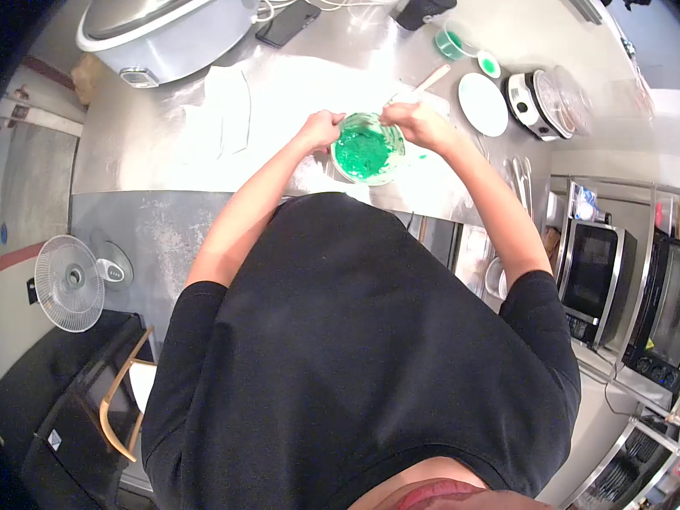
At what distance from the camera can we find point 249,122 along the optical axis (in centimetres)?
47.1

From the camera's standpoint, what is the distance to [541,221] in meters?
0.813

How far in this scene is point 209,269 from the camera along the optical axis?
268 millimetres

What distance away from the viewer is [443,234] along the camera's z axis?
61.39 inches

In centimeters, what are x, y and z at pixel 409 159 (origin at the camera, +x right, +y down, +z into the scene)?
(16.0, -22.8, 57.3)

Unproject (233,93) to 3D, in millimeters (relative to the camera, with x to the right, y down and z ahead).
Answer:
(-229, -337, 437)

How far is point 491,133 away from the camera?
0.605 m

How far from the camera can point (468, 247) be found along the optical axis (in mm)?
1276

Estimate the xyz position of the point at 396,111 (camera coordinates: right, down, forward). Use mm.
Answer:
(75, -204, 322)

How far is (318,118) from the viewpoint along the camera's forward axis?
38.5 centimetres

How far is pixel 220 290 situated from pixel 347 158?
391 mm

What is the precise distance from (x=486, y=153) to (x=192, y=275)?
30.00 inches

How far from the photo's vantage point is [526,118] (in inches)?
24.16

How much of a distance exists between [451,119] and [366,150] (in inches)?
11.65

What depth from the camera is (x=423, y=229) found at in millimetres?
1142
